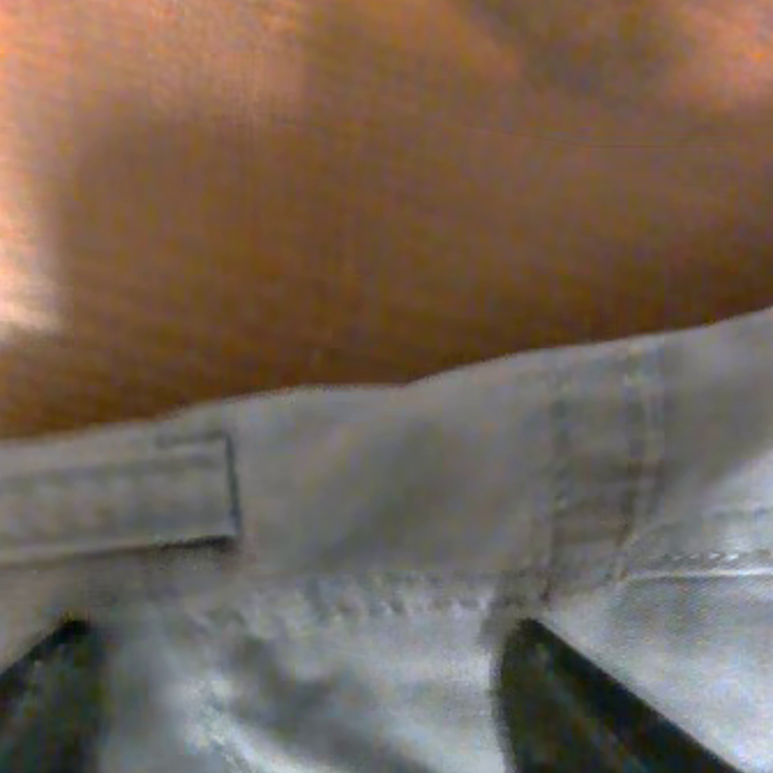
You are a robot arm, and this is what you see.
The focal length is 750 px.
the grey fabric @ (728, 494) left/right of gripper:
Right
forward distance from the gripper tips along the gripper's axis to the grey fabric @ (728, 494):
1.5 cm
